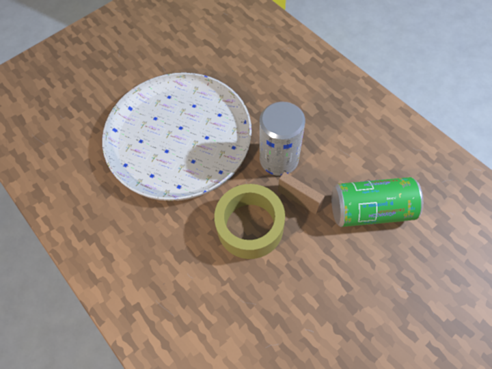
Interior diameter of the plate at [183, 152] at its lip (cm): 24.9
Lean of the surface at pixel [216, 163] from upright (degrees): 90
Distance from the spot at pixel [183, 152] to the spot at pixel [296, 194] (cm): 21.2
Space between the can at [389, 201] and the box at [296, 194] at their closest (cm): 1.7
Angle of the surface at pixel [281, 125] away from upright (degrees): 90
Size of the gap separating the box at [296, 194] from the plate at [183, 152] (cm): 7.1
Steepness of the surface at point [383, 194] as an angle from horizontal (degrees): 4
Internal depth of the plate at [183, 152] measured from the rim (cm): 2.2
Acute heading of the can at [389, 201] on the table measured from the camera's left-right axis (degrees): 5
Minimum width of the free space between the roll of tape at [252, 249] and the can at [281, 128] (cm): 4.5
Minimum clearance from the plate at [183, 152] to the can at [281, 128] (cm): 1.9
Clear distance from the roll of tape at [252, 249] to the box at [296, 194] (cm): 2.4
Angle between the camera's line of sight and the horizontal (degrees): 64
